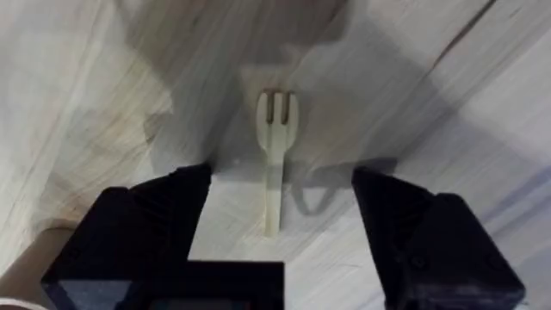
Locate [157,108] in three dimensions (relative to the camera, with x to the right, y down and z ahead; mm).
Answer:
(-72, -25, 185)

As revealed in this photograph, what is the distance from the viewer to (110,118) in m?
0.19

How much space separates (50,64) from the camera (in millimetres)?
172

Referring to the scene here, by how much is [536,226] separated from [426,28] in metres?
0.17

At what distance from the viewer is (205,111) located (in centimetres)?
18.5

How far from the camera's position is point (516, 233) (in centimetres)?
23.2

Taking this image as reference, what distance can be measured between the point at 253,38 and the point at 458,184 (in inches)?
6.38

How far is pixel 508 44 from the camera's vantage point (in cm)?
16.2

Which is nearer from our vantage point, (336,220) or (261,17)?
(261,17)

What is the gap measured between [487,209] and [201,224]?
205 mm

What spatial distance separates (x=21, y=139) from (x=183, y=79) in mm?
115

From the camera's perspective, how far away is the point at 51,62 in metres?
0.17

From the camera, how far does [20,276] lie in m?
0.20

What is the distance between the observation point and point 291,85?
0.18 m

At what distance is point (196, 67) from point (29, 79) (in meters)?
0.10

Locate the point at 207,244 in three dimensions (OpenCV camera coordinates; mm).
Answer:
(-55, 72, 244)

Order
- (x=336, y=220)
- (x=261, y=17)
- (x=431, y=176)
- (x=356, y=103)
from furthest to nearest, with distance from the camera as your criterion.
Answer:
(x=336, y=220) > (x=431, y=176) > (x=356, y=103) > (x=261, y=17)

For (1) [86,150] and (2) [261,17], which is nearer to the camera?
(2) [261,17]

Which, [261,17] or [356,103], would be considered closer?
[261,17]

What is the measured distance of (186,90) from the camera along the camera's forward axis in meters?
0.18

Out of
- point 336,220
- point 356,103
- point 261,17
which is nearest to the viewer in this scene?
point 261,17

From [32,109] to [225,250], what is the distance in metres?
0.16

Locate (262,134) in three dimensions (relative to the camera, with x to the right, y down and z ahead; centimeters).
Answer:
(-1.0, -0.9, 18.8)
